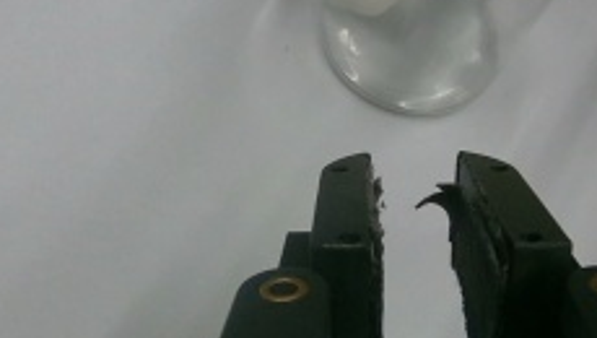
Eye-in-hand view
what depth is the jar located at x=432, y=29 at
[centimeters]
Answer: 19.1 centimeters
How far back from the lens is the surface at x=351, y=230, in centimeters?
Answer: 8.6 centimeters
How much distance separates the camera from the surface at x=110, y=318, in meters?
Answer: 0.187 meters
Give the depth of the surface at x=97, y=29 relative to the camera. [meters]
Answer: 0.230 meters
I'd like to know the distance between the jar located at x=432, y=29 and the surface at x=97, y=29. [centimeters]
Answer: 12.7 centimeters
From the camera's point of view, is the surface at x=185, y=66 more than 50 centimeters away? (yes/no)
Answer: no
